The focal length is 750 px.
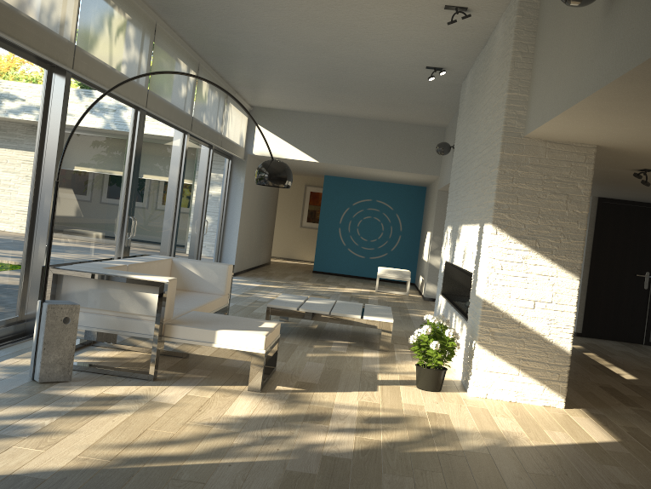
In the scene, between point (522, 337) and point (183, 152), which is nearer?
point (522, 337)

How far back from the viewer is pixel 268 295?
1104cm

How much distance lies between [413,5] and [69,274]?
3.54m

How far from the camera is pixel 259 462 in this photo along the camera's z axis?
11.7 feet

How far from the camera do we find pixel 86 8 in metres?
5.96

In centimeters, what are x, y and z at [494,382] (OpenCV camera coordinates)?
(125, 102, 560)

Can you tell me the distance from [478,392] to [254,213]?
9.91m

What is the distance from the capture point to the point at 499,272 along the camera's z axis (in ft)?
18.3

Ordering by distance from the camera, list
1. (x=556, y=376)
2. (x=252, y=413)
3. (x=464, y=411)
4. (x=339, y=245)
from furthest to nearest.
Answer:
(x=339, y=245) > (x=556, y=376) > (x=464, y=411) > (x=252, y=413)

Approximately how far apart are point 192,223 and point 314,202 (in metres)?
9.90

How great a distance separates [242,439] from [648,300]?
8167 millimetres

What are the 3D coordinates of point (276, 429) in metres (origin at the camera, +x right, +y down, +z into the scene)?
(-0.27, 1.01, 4.13)

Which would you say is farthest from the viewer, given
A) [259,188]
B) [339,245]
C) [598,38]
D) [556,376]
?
[339,245]

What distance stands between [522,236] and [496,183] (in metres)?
0.44

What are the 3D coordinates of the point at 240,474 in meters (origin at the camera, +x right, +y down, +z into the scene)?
(-0.38, 1.02, 3.37)

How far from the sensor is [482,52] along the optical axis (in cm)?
746

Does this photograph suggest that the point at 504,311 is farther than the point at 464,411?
Yes

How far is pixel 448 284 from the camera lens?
8802mm

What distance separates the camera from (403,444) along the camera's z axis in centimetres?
415

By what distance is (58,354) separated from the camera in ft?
15.0

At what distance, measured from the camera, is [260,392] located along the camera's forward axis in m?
4.96

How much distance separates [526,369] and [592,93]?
2.48m

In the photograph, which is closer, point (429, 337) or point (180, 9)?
point (429, 337)
